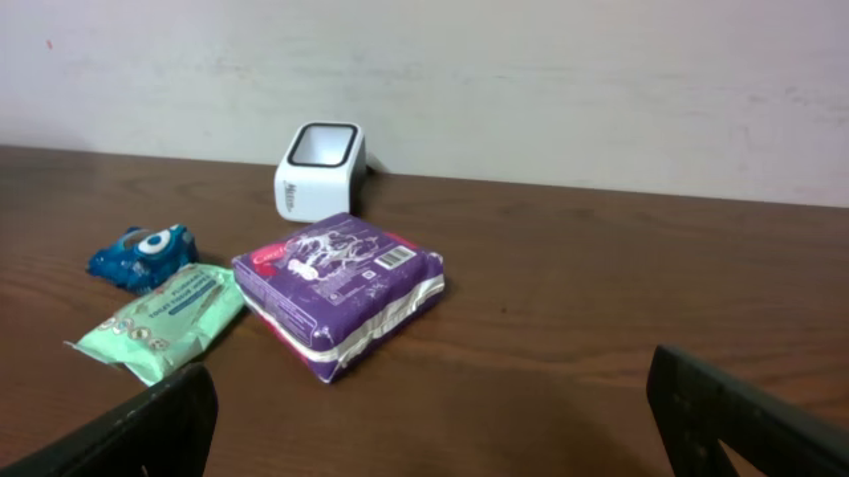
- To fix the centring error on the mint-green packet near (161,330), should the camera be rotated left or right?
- Left
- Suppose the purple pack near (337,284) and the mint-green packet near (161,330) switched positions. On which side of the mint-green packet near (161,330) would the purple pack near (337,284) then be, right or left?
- Left
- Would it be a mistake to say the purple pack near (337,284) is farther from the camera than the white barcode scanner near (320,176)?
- Yes
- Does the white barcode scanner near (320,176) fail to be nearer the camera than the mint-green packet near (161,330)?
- Yes
